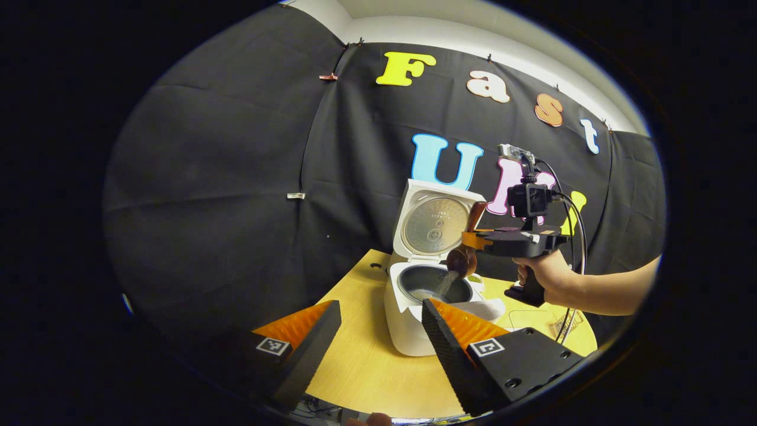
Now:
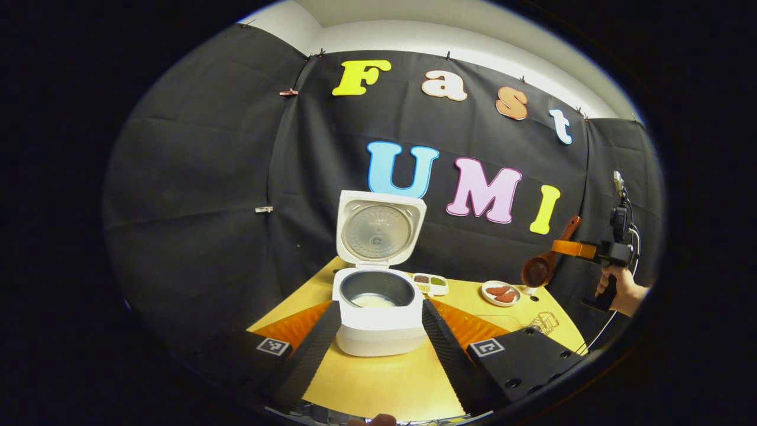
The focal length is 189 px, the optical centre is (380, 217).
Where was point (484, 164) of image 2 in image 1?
[523, 165]
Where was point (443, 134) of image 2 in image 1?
[486, 132]
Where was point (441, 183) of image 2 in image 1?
[483, 181]
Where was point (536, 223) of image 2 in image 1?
[564, 227]
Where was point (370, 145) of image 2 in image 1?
[416, 137]
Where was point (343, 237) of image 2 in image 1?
[403, 229]
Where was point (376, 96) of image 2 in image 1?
[422, 89]
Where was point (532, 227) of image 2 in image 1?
[562, 231]
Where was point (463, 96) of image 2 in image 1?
[506, 98]
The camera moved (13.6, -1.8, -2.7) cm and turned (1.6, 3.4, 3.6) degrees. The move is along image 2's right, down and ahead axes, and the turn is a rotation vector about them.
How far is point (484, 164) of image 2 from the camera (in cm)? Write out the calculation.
In image 1: (523, 165)
Lens distortion: too large to triangulate
Depth ≈ 74.7 cm
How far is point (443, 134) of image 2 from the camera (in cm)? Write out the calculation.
In image 1: (486, 132)
Lens distortion: too large to triangulate
Depth ≈ 75.9 cm
